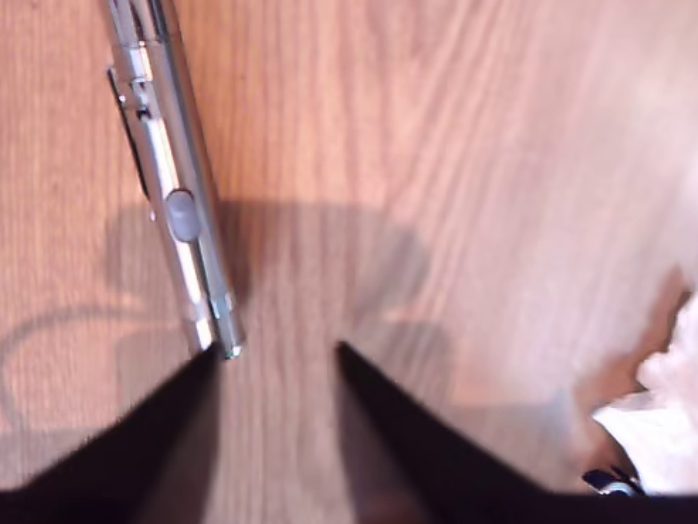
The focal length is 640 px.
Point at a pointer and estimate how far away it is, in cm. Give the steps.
Position in the image: (163, 145)
Endpoints: (135, 161), (205, 146)
Span in pixels = √((205 − 135)² + (161 − 146)²) = 72 px
Physical span ≈ 1.9 cm
Depth = focal length × physical span / span in pixels = 640 × 1.9 / 72 = 16.9 cm
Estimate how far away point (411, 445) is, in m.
0.089
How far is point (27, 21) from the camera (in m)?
0.162
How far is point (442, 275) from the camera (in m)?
0.210
